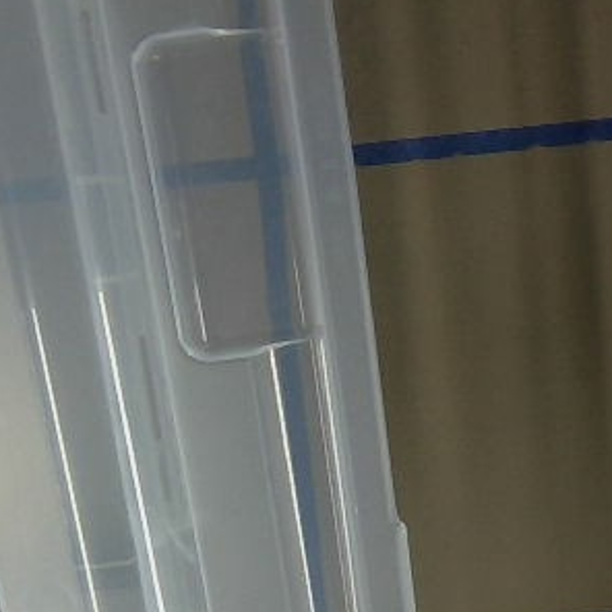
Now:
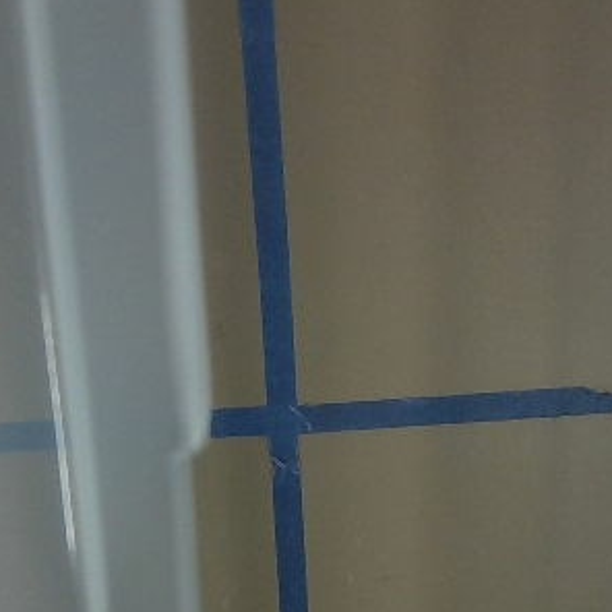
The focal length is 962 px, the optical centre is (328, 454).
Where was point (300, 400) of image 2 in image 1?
out of view
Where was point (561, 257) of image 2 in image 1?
out of view
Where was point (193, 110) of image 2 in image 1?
out of view
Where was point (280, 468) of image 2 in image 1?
out of view
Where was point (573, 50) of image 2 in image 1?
out of view
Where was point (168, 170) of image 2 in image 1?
out of view
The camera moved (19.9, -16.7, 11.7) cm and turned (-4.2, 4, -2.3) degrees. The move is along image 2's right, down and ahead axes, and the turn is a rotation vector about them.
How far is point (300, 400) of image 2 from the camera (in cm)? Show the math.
In image 1: out of view, so can't triangulate
Depth by eye ≈ 31.8 cm
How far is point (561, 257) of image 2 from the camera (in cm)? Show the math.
In image 1: out of view, so can't triangulate
Depth by eye ≈ 31.1 cm
